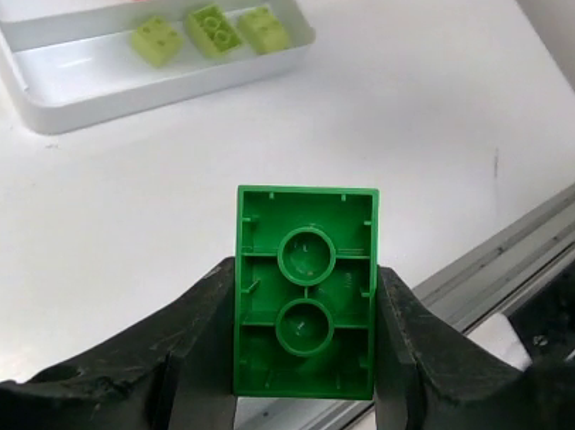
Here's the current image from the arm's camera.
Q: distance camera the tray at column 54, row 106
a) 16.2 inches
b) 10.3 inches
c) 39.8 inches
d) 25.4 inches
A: a)
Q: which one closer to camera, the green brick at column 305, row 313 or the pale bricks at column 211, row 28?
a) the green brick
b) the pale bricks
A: a)
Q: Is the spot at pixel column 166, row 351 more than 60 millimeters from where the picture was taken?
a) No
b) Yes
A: b)
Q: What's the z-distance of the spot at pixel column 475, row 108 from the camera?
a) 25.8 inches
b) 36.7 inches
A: a)
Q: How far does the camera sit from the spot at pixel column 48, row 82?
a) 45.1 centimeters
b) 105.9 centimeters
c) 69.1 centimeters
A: a)
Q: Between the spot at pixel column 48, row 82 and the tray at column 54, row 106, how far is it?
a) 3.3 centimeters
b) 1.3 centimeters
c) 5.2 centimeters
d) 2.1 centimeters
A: c)
